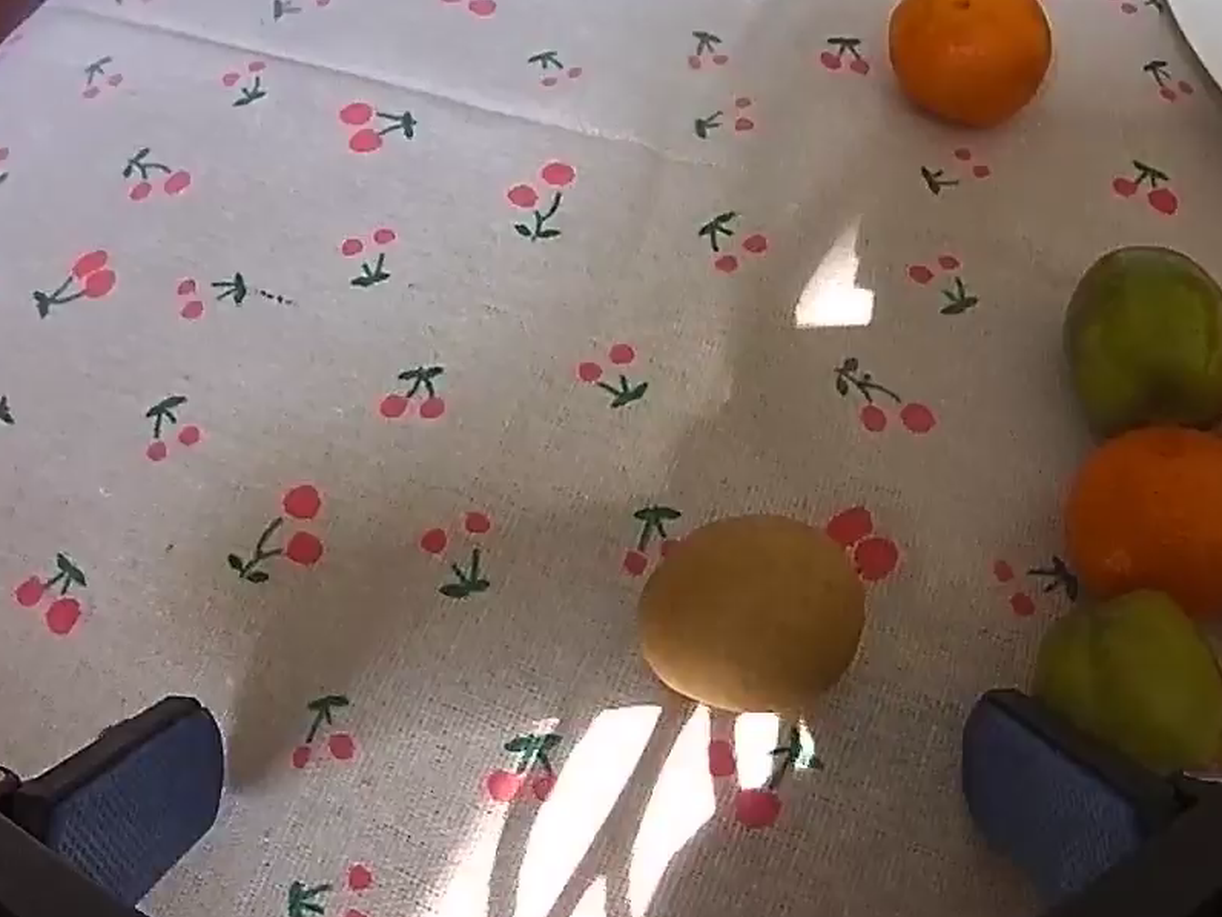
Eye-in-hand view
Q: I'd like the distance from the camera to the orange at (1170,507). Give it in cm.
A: The depth is 14.5cm.
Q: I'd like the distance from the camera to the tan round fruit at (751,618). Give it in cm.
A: The depth is 14.5cm.
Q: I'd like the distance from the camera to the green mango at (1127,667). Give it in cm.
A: The depth is 13.4cm.
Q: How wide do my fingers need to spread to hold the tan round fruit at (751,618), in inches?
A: 1.2in, roughly.
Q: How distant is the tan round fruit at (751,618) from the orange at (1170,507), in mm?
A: Around 61mm.
